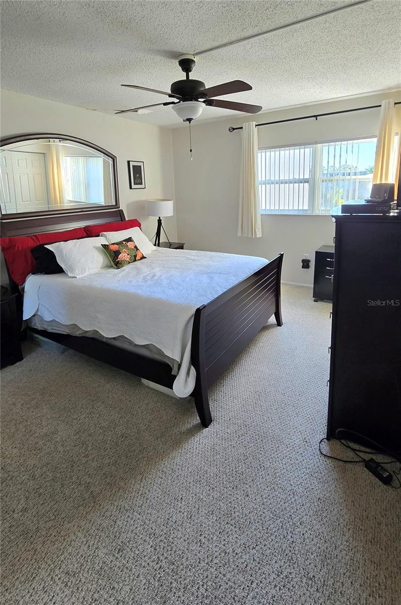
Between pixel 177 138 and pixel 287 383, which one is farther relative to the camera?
pixel 177 138

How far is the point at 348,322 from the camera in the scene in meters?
1.79

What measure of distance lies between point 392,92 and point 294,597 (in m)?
4.54

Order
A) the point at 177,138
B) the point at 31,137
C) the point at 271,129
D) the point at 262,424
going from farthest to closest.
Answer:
the point at 177,138 → the point at 271,129 → the point at 31,137 → the point at 262,424

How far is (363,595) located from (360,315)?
1171 mm

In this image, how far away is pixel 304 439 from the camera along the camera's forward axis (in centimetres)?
202

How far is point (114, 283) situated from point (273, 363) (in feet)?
5.00

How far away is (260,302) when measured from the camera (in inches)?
123

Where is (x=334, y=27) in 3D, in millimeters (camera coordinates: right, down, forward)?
(855, -1757, 2109)

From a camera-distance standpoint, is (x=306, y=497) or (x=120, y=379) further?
(x=120, y=379)

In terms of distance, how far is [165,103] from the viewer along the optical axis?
239 centimetres

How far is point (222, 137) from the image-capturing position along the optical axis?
16.0 ft

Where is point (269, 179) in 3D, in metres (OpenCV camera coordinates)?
(0.99, -1.79, 4.78)

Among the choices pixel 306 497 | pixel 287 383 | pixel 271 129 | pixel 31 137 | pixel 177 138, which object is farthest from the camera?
pixel 177 138

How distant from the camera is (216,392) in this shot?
8.25ft

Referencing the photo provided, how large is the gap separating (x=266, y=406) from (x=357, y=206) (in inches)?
56.4

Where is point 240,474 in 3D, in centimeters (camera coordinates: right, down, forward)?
(22, 94, 179)

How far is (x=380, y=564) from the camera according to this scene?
133 centimetres

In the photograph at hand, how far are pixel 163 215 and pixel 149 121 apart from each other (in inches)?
54.2

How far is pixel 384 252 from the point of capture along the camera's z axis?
1.62m

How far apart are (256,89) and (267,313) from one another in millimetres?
2317

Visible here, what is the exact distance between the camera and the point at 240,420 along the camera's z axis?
2209mm
